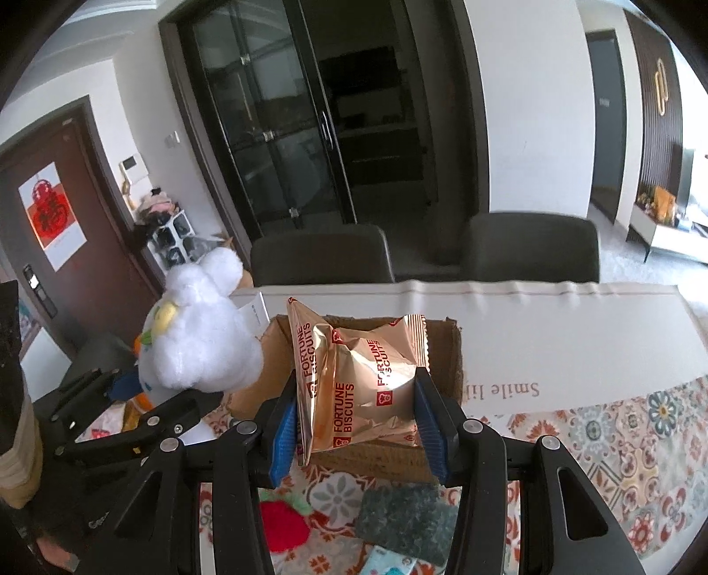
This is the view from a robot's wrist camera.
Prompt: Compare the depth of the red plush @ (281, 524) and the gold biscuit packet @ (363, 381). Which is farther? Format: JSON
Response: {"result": "red plush"}

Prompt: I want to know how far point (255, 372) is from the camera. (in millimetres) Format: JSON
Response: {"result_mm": 143}

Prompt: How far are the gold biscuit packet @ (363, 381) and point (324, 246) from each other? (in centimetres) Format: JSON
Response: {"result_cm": 54.0}

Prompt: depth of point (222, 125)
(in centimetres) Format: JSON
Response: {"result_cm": 121.2}

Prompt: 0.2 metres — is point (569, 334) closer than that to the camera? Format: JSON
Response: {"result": false}

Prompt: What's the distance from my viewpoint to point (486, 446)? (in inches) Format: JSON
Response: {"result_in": 2.5}

